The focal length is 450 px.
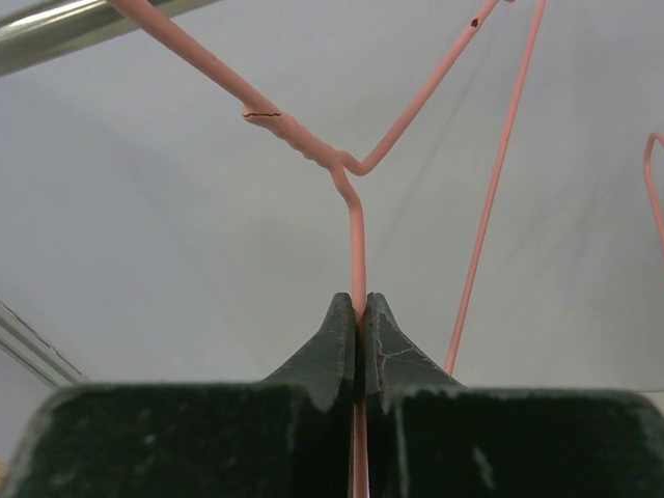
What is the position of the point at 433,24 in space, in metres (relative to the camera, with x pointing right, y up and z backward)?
(0.072, 0.160, -0.313)

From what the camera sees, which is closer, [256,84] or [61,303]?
[256,84]

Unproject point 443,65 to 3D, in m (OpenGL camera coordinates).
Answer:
(0.084, 0.137, -0.331)

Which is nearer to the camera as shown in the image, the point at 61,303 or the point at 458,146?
the point at 458,146

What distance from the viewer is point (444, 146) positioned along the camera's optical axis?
37.1 centimetres

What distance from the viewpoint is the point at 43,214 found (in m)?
0.52

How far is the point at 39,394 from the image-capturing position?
695mm

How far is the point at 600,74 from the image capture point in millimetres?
310

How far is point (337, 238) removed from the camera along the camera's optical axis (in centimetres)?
45.9

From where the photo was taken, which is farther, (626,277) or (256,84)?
(626,277)

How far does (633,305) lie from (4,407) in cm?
80.7

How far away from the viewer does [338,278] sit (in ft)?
1.63

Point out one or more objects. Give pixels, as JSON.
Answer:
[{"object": "metal bar", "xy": [32, 36]}]

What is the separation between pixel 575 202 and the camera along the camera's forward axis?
0.38 m

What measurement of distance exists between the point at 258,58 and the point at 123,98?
0.438ft

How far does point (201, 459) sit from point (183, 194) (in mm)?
456

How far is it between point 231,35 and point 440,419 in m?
0.37

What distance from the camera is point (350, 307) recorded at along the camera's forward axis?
0.415 feet
